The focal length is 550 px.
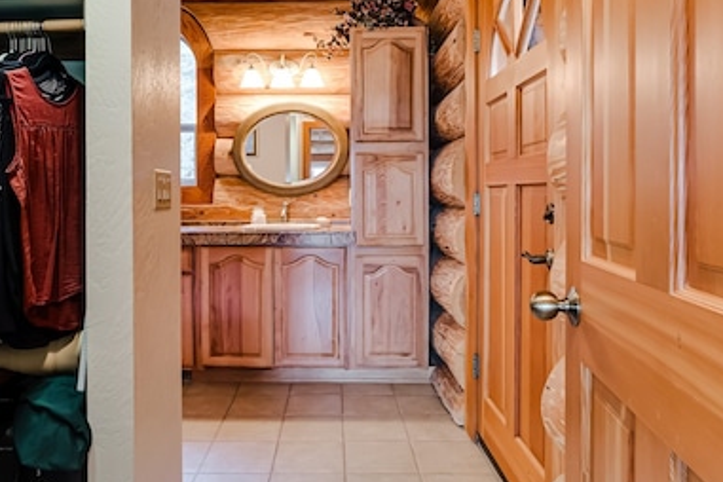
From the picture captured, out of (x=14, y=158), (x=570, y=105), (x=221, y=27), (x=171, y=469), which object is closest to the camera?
(x=570, y=105)

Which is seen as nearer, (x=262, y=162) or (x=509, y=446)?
(x=509, y=446)

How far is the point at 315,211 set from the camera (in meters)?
3.81

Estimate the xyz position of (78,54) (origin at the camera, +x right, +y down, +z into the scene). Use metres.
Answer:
(-0.90, -0.59, 1.64)

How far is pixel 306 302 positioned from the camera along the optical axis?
327cm

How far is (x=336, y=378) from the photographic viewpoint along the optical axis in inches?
133

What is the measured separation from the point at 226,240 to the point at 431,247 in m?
1.23

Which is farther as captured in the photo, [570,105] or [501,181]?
[501,181]

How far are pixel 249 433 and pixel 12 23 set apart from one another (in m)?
2.02

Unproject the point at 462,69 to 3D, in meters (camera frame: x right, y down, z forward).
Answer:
(0.50, -0.87, 2.76)

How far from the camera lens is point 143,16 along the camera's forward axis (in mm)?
1422

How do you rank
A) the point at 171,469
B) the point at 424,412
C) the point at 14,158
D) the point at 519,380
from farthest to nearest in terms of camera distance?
1. the point at 424,412
2. the point at 519,380
3. the point at 171,469
4. the point at 14,158

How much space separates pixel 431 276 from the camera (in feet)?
10.9

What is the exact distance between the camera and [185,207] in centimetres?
370

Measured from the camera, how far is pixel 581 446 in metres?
0.95

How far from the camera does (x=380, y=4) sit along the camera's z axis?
3.27 m

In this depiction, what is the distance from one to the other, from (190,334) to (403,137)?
1.71 metres

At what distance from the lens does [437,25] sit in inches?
126

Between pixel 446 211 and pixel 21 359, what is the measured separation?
7.35 ft

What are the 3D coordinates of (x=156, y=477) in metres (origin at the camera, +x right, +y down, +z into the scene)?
(-0.62, 0.70, 1.63)

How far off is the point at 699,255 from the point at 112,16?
135 cm

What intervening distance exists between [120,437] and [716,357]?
4.43ft

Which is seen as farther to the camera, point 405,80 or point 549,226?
point 405,80
